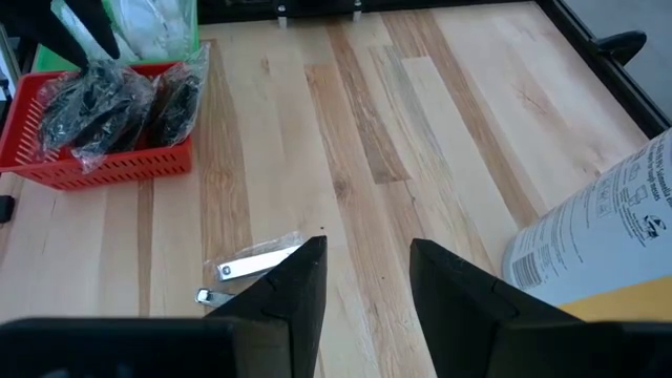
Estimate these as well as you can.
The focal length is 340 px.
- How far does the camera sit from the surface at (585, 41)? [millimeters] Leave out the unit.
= 487
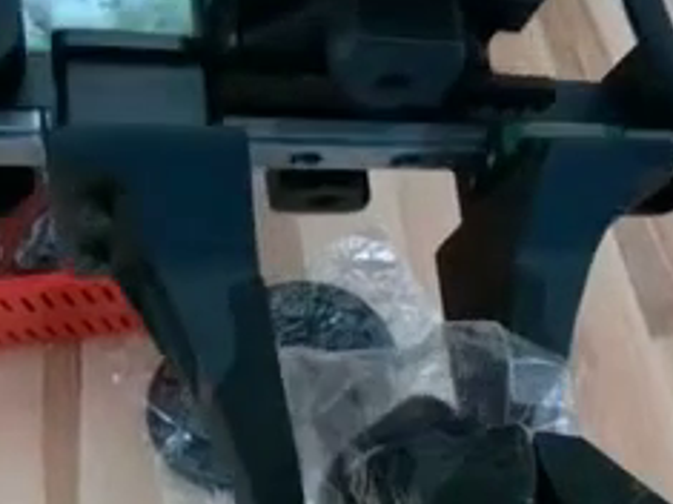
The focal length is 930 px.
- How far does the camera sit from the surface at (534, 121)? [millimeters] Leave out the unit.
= 181
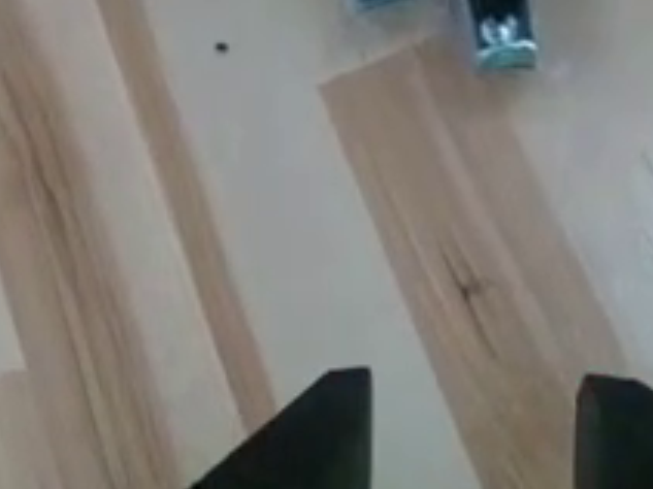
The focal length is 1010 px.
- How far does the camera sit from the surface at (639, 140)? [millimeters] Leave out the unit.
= 225
